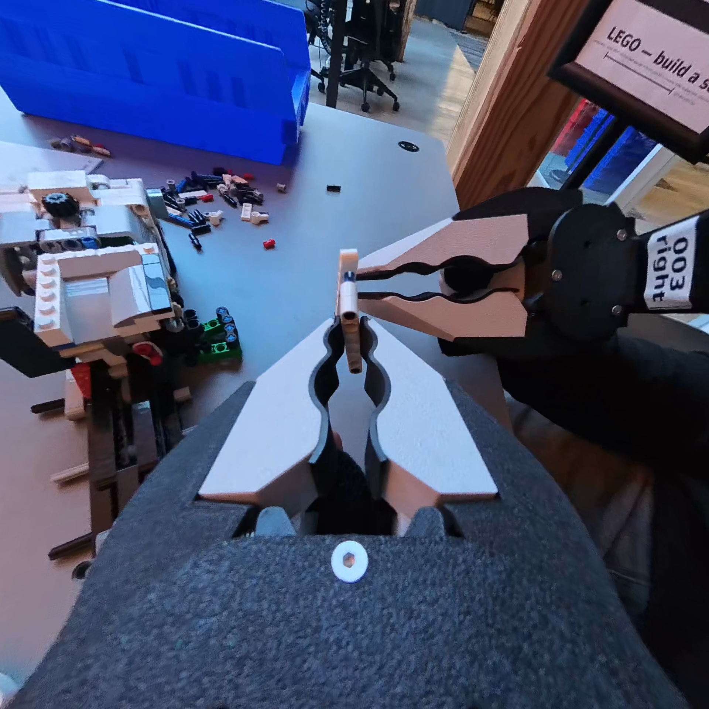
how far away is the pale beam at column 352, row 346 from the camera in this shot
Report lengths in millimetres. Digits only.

138

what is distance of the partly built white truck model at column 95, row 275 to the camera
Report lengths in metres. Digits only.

0.141

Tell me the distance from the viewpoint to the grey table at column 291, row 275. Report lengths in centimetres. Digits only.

25.2

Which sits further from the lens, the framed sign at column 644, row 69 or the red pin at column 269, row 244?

framed sign

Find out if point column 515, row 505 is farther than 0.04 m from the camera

yes

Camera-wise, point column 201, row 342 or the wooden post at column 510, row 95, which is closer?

point column 201, row 342

